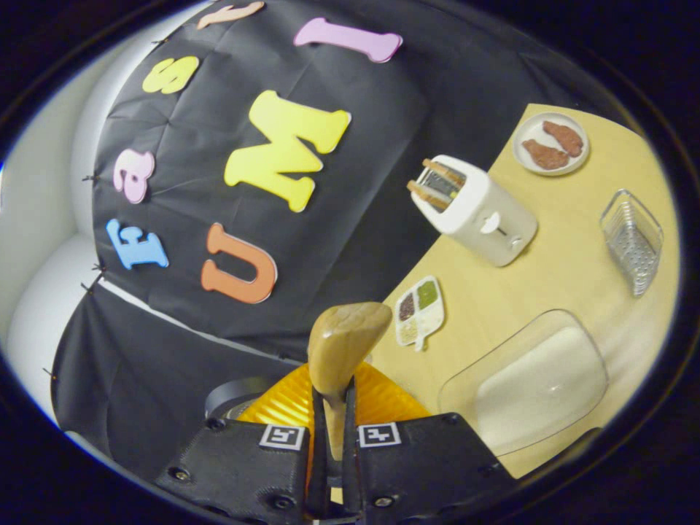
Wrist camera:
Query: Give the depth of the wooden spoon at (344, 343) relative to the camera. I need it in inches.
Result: 3.6
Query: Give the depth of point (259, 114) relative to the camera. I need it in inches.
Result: 20.0
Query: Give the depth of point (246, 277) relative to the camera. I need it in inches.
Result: 29.8
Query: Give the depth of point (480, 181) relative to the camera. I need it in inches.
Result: 11.6
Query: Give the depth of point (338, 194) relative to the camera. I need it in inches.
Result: 25.0
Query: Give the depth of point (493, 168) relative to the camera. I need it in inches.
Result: 18.6
